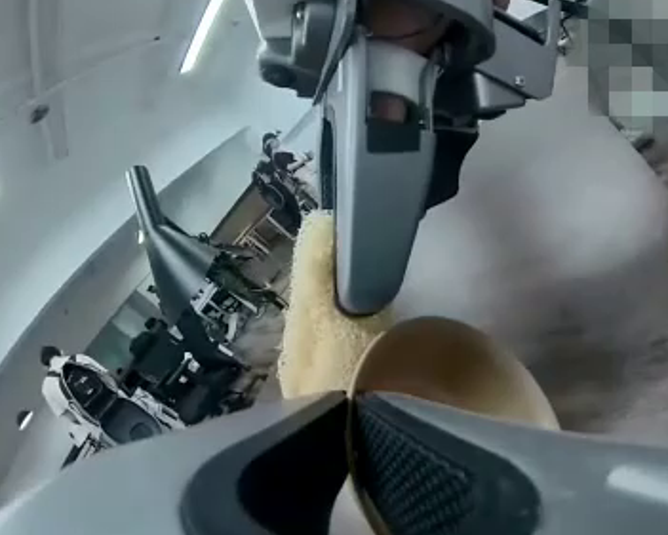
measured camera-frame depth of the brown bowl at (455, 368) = 0.5 ft
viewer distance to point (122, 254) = 12.5 ft
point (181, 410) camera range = 6.6 ft
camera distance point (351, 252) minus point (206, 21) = -7.3 ft
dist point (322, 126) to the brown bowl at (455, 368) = 0.5 ft
